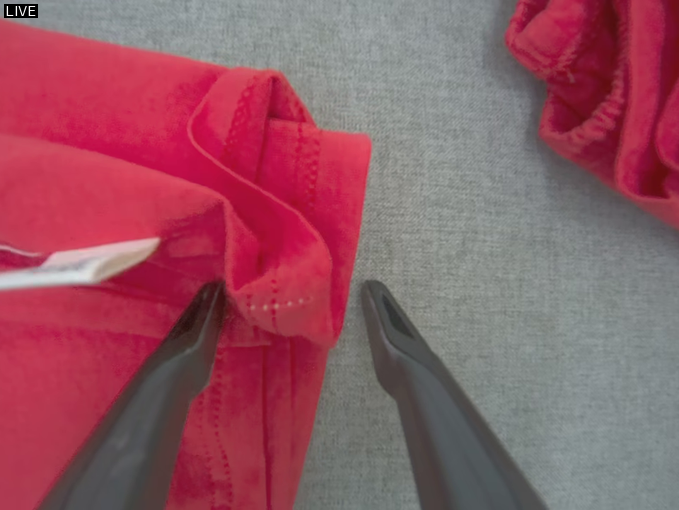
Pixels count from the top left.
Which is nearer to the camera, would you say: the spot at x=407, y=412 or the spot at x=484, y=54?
Of the spot at x=484, y=54 and the spot at x=407, y=412, the one nearer the lens is the spot at x=407, y=412.

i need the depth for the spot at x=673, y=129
The z-distance from the camera to the spot at x=673, y=129 is 8.9 cm.

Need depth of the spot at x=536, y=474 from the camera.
The camera sees the spot at x=536, y=474 at a depth of 11.2 cm.

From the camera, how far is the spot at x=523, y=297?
From the look of it, the spot at x=523, y=297 is 11.5 cm from the camera.

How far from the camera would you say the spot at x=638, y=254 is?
Looking through the camera, the spot at x=638, y=254 is about 12.4 cm away.

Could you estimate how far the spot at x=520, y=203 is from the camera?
Measured from the camera, the spot at x=520, y=203 is 11.7 cm away.

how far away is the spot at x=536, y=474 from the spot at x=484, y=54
The distance of the spot at x=484, y=54 from the spot at x=536, y=474 is about 13.7 cm.

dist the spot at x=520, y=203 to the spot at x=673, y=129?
The vector from the spot at x=520, y=203 to the spot at x=673, y=129 has a length of 4.0 cm.

